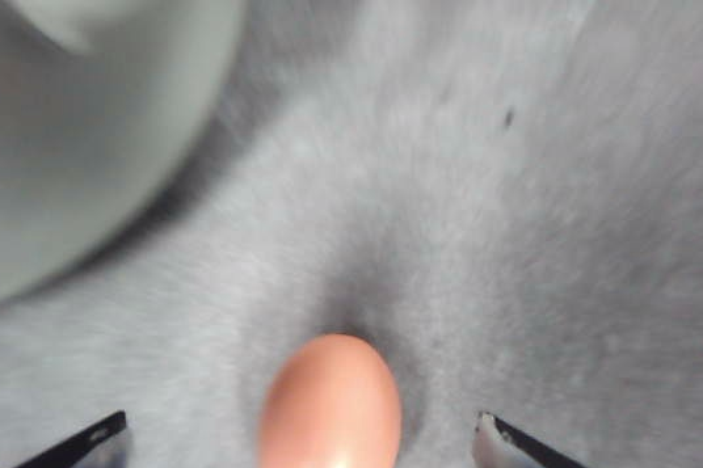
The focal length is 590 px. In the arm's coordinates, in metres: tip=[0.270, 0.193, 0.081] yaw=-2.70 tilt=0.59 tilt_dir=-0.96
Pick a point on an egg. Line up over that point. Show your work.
Egg: at (329, 425)
Going straight down, the gripper lands at: (313, 428)
Gap right in the image ≈ 0.005 m
Gap up in the image ≈ 0.001 m
Image right, in the arm's axes = (cos(yaw), sin(yaw)) = (cos(-2.70), sin(-2.70)) = (-0.904, -0.427)
Image up, in the arm's axes = (-sin(yaw), cos(yaw)) = (0.427, -0.904)
Move = gap right × image right + gap up × image up = 0.005 × (-0.904, -0.427) + 0.001 × (0.427, -0.904) = (-0.004, -0.003) m
Goal = tip + move = (0.270, 0.193) + (-0.004, -0.003) = (0.266, 0.190) m
Distance to move = √((-0.004)² + (-0.003)²) = 0.005 m
Lined up already (within 0.02 m)? 0.005 < 0.02, so yes
